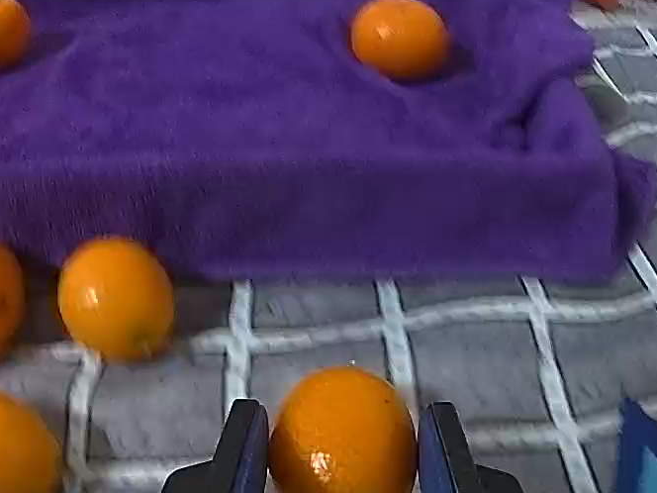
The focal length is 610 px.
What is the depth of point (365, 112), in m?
0.226
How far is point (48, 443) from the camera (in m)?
0.126
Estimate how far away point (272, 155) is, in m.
0.158
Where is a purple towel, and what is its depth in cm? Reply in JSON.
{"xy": [191, 106], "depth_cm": 23.1}
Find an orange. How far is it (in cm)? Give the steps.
Location: (344, 458)
Edges: (268, 451), (417, 451)
Size in pixels = 417 - 268 = 149 px
Real size ≈ 2.6 cm
Distance from the camera = focal length · real size / size in pixels = 610 · 2.6 / 149 = 10.6 cm
